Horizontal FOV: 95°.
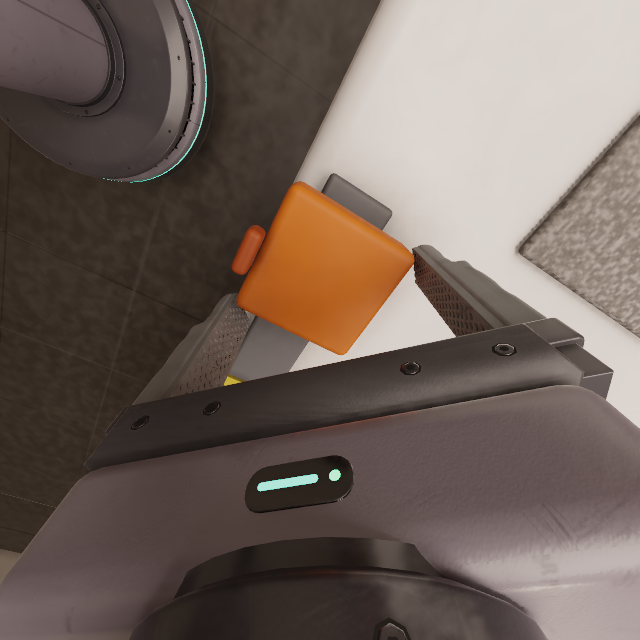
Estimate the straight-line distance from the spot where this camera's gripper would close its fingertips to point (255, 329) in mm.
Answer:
64

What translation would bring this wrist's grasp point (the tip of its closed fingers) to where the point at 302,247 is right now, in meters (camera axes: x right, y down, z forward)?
(-0.013, -0.017, -0.035)

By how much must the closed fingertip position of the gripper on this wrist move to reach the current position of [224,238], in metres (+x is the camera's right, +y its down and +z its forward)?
(-0.309, -0.240, 0.743)

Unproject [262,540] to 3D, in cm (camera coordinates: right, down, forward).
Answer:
(-0.9, 3.3, 4.3)

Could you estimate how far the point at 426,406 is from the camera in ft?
0.194

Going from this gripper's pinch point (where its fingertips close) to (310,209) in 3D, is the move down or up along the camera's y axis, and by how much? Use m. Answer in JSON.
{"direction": "up", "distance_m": 0.033}

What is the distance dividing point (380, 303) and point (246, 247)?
0.079 metres

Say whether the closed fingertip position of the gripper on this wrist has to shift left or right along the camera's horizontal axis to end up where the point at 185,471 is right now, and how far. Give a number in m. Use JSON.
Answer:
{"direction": "left", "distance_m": 0.031}

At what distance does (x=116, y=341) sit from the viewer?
1.118 metres

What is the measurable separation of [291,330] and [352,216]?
2.87 inches

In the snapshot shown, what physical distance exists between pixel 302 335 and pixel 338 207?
0.075 metres

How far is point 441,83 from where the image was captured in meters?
0.155

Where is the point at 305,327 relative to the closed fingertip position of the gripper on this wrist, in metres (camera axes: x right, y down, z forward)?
(-0.012, 0.025, -0.012)

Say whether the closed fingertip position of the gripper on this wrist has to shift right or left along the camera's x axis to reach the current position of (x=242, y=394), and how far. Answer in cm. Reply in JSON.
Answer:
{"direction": "left", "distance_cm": 2.4}

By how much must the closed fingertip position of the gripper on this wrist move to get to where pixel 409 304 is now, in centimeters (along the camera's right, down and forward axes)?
(6.4, 0.9, 3.4)

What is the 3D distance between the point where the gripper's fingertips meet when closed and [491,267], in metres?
0.120

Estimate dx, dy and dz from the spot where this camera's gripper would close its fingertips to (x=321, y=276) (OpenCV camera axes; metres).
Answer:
(-0.003, -0.003, -0.027)

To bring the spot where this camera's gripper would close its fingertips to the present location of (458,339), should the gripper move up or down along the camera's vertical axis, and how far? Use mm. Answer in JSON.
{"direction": "down", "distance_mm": 25}

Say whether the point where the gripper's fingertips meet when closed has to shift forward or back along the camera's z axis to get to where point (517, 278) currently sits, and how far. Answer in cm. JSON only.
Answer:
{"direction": "forward", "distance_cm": 2.3}

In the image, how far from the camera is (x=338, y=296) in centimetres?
16.3
